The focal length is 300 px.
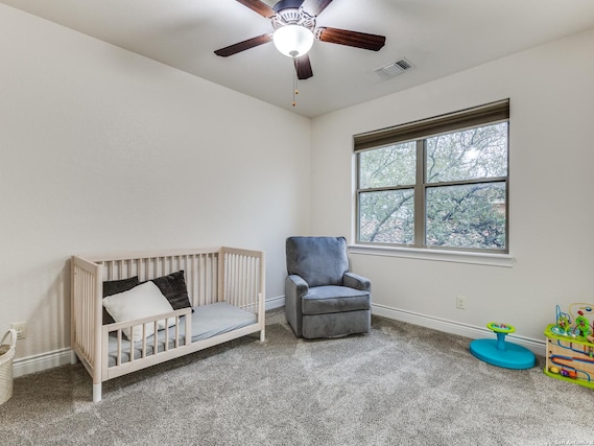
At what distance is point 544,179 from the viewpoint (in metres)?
2.24

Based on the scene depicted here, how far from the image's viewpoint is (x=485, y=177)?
2613mm

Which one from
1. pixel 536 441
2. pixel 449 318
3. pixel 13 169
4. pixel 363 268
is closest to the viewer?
pixel 536 441

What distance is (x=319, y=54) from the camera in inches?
96.4

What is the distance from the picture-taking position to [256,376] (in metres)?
2.04

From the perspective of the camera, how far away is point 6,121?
204 cm

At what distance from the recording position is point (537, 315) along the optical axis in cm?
229

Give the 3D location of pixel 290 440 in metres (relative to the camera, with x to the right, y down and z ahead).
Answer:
(-0.03, 1.04, 1.44)

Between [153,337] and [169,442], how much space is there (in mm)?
717

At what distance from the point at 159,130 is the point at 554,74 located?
321cm

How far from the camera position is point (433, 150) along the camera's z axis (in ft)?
9.77

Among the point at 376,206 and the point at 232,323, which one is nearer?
the point at 232,323

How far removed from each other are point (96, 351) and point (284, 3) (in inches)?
86.1

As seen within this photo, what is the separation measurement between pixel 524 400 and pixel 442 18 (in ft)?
8.07

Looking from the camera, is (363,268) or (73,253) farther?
(363,268)

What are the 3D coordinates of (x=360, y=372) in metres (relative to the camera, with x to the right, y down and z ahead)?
(0.45, 1.04, 2.07)

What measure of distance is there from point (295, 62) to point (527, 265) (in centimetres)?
235

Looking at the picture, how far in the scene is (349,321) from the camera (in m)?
2.68

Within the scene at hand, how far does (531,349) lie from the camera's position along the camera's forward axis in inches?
90.4

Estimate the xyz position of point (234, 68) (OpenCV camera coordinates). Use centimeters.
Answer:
(-56, -138, 272)

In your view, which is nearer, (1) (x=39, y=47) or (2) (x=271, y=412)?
(2) (x=271, y=412)

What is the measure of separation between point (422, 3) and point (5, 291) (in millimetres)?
3253

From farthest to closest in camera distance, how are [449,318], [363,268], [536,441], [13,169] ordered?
[363,268], [449,318], [13,169], [536,441]
